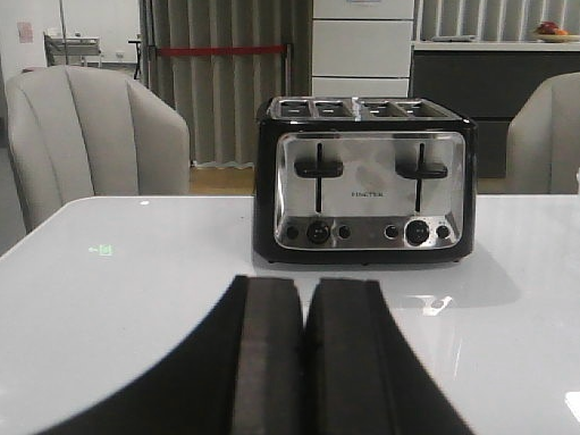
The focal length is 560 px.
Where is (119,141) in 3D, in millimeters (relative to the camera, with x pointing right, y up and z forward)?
(-474, 213, 1564)

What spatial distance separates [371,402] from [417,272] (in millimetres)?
590

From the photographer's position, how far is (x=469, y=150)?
61.2 cm

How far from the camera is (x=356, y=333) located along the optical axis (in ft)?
0.313

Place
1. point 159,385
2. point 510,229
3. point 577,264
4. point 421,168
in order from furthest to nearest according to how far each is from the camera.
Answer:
point 510,229 → point 577,264 → point 421,168 → point 159,385

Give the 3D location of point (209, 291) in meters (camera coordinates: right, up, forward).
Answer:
(-0.086, -0.079, 0.606)

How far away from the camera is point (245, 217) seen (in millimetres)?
842

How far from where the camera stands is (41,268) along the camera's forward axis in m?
0.665

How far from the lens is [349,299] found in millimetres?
108

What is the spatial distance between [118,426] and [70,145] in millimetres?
1538

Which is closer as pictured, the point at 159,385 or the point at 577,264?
the point at 159,385

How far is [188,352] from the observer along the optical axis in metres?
0.089

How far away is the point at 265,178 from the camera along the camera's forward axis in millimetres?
625

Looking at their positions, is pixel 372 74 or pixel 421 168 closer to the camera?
pixel 421 168

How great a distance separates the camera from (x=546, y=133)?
163.1cm

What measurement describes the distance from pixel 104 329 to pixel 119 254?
0.187 metres

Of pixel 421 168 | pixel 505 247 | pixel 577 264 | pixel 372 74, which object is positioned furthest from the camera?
pixel 372 74

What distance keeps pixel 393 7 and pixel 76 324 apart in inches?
119.55

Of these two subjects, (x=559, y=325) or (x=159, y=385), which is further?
(x=559, y=325)

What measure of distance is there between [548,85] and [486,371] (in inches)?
56.62

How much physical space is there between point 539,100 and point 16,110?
143.8cm

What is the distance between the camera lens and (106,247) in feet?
2.398

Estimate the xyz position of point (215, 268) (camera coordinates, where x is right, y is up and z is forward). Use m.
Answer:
(-0.088, -0.060, 0.664)
